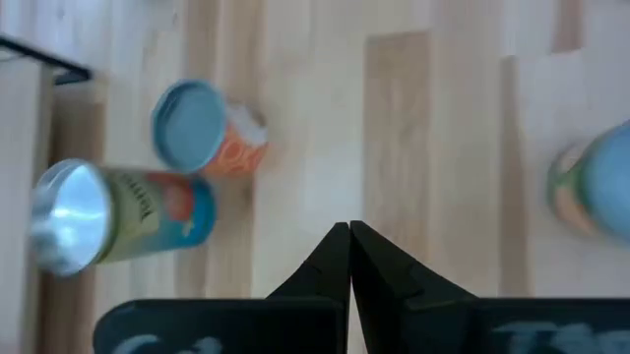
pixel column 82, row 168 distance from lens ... 19.4cm
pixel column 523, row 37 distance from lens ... 20.9cm
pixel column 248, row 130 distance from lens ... 23.5cm
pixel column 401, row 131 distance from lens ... 23.2cm
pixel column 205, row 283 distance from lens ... 27.7cm
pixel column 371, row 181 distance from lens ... 23.6cm
